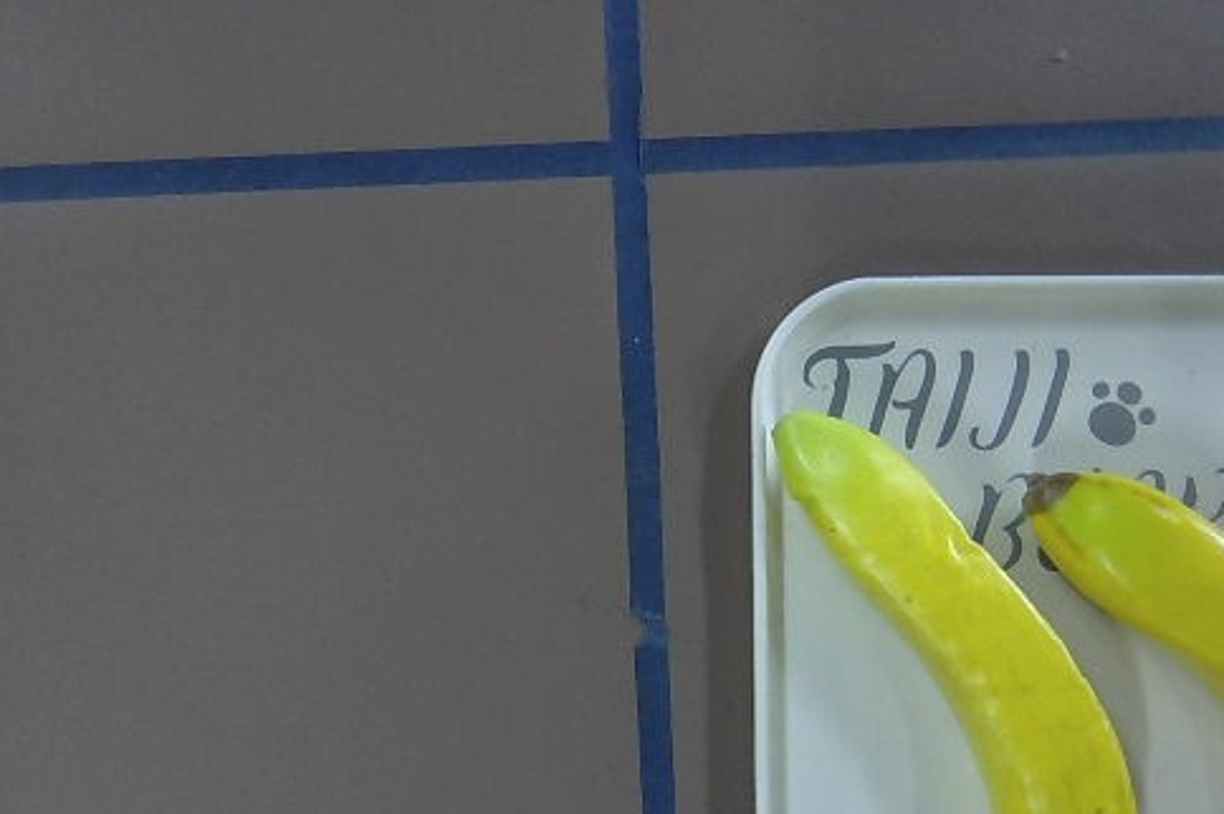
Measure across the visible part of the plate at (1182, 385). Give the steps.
True size: about 13.9 cm
Edges: (757, 700), (1212, 700)
Size in the image = 1212 - 757 = 455 px
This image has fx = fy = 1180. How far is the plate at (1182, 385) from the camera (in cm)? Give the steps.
Distance from the camera = focal length * true size / size in the image = 1180 * 13.9 / 455 = 36.0 cm
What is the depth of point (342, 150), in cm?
33.5
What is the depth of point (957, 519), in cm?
31.9
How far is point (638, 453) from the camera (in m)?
0.34
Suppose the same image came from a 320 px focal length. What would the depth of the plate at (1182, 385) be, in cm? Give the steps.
Distance from the camera = focal length * true size / size in the image = 320 * 13.9 / 455 = 9.8 cm
